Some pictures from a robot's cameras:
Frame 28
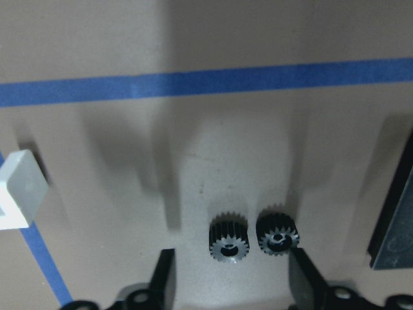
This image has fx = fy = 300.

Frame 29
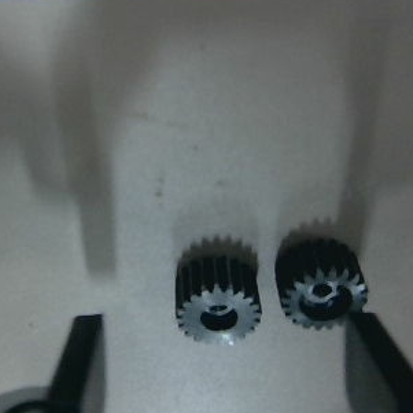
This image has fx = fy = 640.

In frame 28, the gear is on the right.
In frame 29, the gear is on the right.
